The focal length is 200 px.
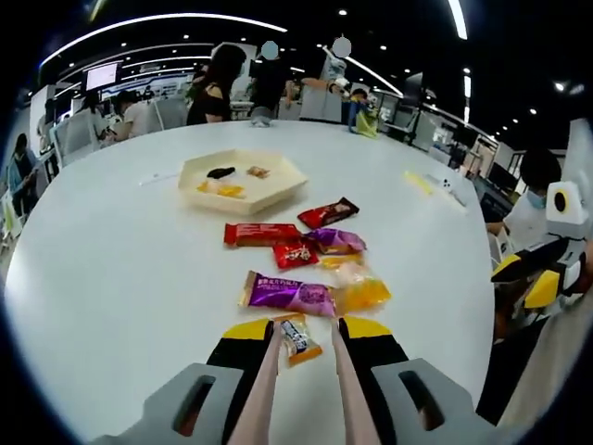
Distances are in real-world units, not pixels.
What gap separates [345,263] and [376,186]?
0.299 m

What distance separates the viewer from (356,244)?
0.723ft

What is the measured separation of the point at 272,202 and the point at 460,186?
102.3cm

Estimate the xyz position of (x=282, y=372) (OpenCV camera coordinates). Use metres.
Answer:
(-0.014, 0.104, 0.114)

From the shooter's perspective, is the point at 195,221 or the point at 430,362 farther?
the point at 195,221

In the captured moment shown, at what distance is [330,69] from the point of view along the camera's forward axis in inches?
45.56

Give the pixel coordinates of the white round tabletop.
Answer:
(111,278)

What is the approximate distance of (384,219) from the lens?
0.312 meters

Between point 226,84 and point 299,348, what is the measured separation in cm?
111.1

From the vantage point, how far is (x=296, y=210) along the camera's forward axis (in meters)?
0.283

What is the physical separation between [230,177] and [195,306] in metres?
0.243

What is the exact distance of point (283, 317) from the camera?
0.493ft

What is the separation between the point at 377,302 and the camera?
0.166 m

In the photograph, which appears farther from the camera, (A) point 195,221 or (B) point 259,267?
(A) point 195,221

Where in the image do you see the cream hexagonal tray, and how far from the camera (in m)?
(243, 180), 0.324 m

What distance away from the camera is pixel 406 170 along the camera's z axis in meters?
0.646

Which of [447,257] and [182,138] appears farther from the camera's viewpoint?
[182,138]

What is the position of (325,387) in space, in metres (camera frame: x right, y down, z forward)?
(0.017, 0.116, 0.108)

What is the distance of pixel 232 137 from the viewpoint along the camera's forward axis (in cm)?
58.3
